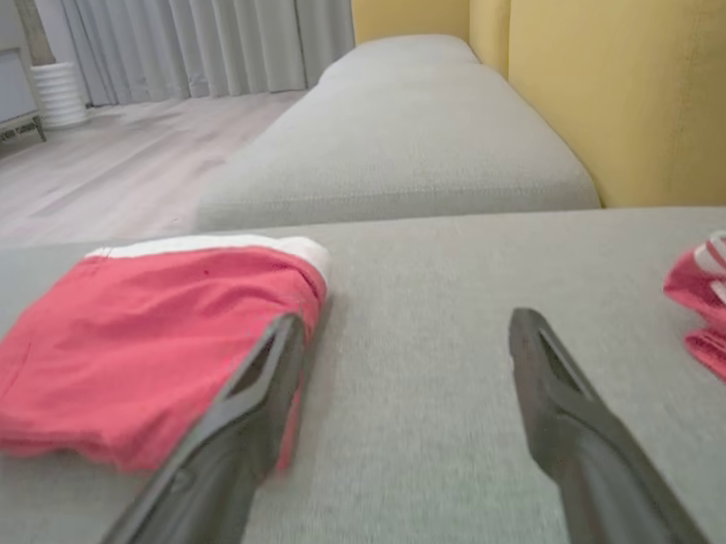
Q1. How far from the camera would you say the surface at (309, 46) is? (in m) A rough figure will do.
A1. 3.70 meters.

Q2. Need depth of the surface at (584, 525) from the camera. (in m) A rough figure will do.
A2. 0.07 meters.

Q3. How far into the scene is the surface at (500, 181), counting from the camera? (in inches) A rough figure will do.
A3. 26 inches.

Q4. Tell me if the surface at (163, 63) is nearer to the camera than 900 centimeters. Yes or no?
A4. Yes.

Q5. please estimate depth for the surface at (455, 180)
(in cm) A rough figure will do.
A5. 66 centimeters.

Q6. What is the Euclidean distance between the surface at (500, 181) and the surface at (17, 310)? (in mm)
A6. 525 millimeters.

